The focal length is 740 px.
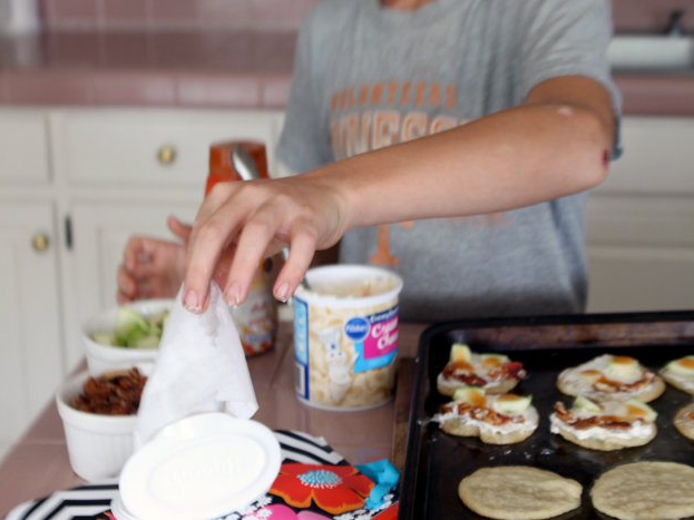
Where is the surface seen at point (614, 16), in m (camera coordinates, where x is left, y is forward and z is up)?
(-0.79, 2.16, 0.72)

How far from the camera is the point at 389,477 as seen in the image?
0.61 m

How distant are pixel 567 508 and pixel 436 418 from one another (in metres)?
0.15

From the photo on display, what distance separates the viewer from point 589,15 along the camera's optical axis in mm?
809

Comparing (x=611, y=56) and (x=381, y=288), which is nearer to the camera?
(x=381, y=288)

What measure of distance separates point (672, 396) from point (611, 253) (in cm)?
102

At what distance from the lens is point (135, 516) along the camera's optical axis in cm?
54

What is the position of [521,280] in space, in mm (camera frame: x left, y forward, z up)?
(-244, 1028, -28)

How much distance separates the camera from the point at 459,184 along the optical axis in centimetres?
64

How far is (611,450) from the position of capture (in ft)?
2.18

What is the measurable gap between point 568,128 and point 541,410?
0.27 m

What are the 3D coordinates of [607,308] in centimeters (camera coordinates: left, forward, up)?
(-62, 175, -12)

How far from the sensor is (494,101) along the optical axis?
3.32 ft

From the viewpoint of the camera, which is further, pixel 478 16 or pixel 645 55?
pixel 645 55

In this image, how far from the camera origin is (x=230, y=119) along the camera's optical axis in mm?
1727

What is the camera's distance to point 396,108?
1.05 metres

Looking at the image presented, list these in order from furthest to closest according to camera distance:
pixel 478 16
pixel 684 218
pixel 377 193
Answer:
pixel 684 218
pixel 478 16
pixel 377 193

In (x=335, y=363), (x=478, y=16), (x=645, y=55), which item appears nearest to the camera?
(x=335, y=363)

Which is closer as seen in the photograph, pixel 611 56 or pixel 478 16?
pixel 478 16

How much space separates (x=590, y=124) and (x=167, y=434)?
464 millimetres

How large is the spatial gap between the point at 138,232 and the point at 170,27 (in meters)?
0.85

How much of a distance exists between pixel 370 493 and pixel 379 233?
0.55 metres

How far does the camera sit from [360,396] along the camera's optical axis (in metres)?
0.76
